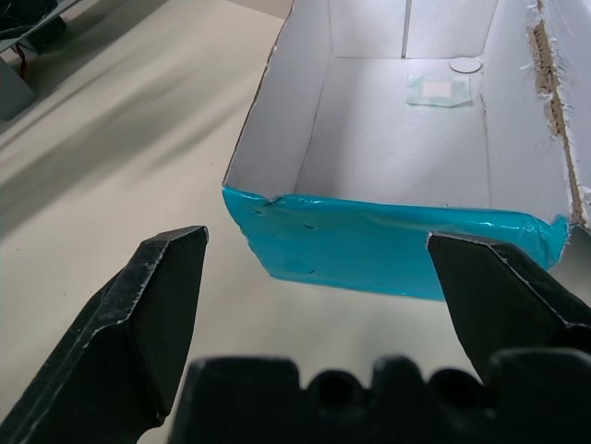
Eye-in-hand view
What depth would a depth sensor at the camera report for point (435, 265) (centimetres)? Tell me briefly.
The camera sees point (435, 265) at a depth of 10.2cm.
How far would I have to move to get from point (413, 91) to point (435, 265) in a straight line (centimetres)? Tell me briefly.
Between point (413, 91) and point (435, 265), the distance is 20.5cm.
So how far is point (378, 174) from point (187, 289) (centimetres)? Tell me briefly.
The distance of point (378, 174) from point (187, 289) is about 17.5cm.
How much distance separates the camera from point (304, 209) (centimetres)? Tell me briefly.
The distance between the lens and point (304, 209) is 13.1cm.
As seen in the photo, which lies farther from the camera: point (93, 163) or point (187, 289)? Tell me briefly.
Between point (187, 289) and point (93, 163), the one that lies farther from the camera is point (93, 163).
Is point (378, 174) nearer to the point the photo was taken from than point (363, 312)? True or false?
False
